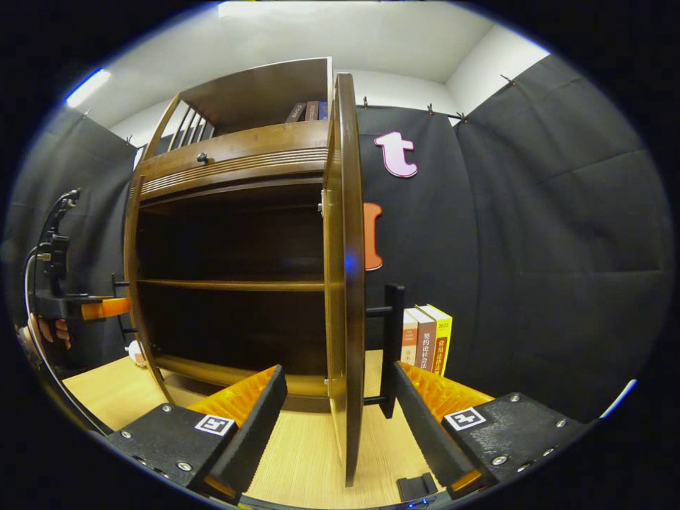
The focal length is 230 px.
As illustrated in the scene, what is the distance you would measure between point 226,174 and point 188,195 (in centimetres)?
12.5

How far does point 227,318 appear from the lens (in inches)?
29.01

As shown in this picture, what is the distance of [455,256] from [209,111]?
133.6cm

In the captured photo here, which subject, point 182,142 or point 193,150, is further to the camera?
point 182,142

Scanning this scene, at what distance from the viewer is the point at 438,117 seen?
39.04 inches

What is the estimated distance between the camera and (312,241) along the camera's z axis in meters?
0.737

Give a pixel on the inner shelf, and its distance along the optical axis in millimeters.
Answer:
[234,284], 417 millimeters

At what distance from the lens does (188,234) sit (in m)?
0.733

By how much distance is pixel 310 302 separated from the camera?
73.4 cm

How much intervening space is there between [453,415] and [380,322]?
0.916m

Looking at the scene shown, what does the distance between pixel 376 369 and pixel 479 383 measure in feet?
2.126

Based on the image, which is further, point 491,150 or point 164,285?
point 491,150

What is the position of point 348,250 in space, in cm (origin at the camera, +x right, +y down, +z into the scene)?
(0.5, -0.3, 12.2)

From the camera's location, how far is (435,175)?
38.01 inches

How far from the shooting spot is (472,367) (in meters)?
0.882

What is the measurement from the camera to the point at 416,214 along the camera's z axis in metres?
0.957

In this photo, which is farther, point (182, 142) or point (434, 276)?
point (434, 276)

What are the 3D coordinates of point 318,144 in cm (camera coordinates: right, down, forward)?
(-4.4, -26.4, 42.7)
